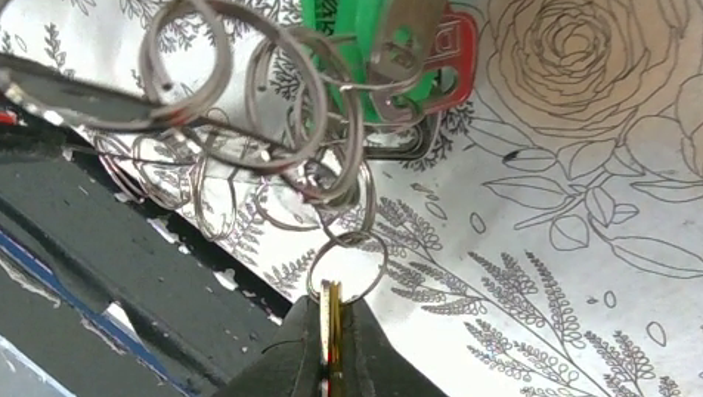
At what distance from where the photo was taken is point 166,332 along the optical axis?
0.22m

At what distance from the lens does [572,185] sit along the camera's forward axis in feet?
0.45

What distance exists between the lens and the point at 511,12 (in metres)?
0.13

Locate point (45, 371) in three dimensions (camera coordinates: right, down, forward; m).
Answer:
(-0.133, 0.075, 0.268)

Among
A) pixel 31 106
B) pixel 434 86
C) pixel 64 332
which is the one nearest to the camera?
pixel 31 106

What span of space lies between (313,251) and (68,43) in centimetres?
9.0

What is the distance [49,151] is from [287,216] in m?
0.07

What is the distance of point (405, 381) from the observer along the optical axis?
3.56 inches

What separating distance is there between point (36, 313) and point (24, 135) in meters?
0.16

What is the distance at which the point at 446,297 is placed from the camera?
0.17 metres

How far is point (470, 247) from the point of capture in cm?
15.5

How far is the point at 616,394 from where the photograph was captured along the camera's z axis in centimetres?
15.8

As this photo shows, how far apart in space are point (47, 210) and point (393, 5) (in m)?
0.16

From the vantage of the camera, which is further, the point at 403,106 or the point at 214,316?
the point at 214,316

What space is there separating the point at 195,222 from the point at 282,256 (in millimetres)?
30

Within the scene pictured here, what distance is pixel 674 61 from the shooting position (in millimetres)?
118

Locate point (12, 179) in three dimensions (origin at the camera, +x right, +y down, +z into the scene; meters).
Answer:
(-0.118, -0.007, 0.218)

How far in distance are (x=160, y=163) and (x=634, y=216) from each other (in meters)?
0.13

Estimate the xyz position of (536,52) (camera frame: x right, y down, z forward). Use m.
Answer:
(0.036, -0.029, 0.128)

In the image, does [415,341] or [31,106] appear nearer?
[31,106]

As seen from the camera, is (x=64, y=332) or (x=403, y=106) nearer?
(x=403, y=106)

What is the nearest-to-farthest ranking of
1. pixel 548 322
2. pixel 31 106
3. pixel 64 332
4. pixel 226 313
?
pixel 31 106 → pixel 548 322 → pixel 226 313 → pixel 64 332

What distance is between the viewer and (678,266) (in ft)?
0.45
